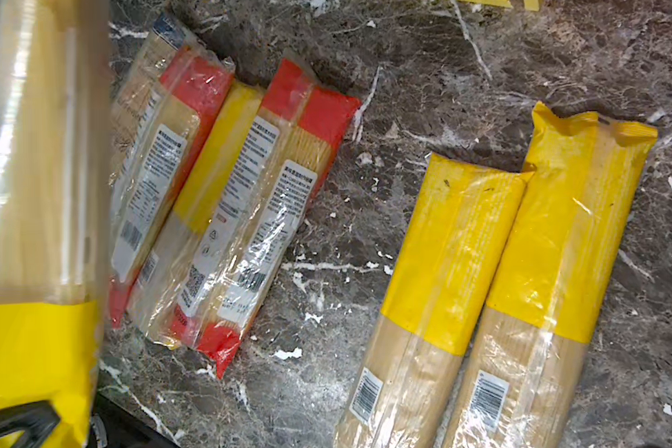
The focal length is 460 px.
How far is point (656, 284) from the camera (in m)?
0.35
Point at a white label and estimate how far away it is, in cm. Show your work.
Position in the image: (164, 155)
Edges: (116, 272), (174, 132)
Size in the image = sqrt((174 - 116)^2 + (272 - 132)^2) = 152 px
Actual size ≈ 15.7 cm
Depth = focal length * actual size / size in the image = 460 * 15.7 / 152 = 47.5 cm
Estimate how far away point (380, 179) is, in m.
0.43
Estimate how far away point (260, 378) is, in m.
0.47
